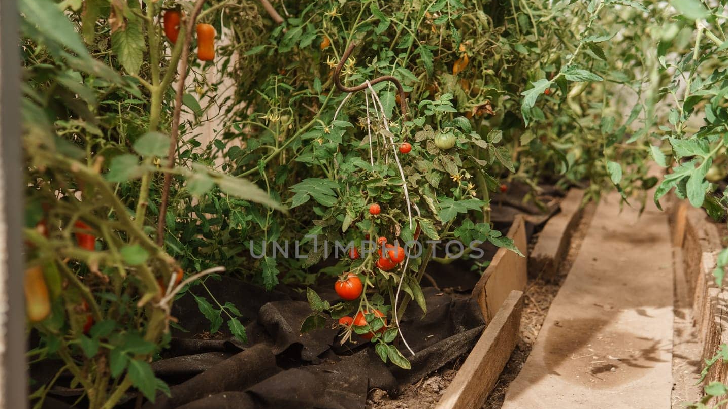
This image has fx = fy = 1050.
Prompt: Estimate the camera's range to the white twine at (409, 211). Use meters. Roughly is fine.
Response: roughly 1.68 m

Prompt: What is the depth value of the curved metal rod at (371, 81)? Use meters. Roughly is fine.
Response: roughly 1.74 m

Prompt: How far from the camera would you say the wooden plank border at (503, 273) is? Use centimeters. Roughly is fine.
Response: roughly 228 cm

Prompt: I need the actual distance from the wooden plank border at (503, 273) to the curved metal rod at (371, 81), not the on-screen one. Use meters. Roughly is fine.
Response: roughly 0.70 m

